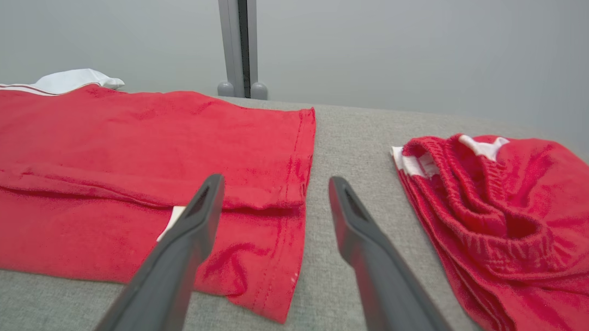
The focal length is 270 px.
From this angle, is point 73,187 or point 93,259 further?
point 73,187

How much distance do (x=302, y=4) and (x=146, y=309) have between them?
1.827ft

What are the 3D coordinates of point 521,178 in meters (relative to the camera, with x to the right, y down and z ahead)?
(0.157, 0.009, 0.189)

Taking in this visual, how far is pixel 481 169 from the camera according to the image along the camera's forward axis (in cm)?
18.6

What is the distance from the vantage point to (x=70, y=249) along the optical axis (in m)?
0.146

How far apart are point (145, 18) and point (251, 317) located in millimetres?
609

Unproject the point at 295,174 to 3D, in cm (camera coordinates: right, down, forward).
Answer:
(0.0, 0.7, 20.7)

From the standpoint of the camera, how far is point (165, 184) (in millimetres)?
188

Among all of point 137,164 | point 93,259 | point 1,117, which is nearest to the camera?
point 93,259

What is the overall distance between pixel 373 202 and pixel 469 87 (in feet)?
1.730

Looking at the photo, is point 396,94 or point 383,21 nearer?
point 383,21

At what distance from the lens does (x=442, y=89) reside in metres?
0.588

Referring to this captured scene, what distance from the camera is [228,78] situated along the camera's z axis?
59.9 centimetres

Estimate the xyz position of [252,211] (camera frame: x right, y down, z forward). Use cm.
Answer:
(-2.8, 3.0, 17.3)

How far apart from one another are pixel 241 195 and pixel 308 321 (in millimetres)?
84

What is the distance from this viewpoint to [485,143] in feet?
0.673

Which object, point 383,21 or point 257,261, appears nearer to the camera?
point 257,261

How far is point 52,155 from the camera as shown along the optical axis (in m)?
0.209

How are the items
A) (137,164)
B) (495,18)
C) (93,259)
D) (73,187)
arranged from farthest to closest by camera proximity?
(495,18), (137,164), (73,187), (93,259)

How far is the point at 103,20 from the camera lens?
52.5cm

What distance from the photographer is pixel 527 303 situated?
142mm

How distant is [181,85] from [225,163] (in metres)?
0.488

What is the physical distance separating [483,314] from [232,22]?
1.895 ft
